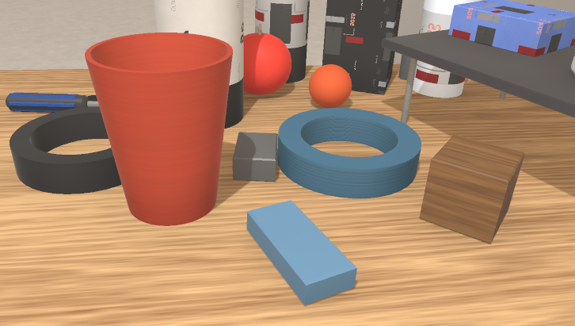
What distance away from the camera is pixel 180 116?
0.898ft

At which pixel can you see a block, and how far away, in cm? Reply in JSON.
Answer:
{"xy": [255, 157], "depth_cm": 36.1}

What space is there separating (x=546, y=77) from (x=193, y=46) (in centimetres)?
25.4

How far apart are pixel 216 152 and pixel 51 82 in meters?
0.324

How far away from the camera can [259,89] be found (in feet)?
1.652

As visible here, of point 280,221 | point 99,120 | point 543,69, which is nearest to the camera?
point 280,221

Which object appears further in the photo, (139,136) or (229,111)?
(229,111)

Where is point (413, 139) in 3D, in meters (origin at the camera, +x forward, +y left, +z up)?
(0.387, -0.097, 0.018)

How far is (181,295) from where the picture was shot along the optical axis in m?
0.262

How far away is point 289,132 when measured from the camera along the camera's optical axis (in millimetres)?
391

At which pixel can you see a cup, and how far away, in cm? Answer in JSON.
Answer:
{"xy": [164, 119], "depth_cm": 27.1}

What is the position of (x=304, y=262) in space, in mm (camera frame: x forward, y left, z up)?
(265, -9, -53)

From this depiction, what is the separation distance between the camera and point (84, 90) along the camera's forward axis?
519 mm

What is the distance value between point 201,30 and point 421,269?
249 mm

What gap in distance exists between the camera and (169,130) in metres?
0.276

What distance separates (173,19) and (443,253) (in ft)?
0.881

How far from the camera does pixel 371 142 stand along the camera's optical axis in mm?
427

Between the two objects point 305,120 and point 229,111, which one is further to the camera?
point 229,111

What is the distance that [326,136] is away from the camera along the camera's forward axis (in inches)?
16.98

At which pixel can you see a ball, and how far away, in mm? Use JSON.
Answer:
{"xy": [329, 86], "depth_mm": 475}
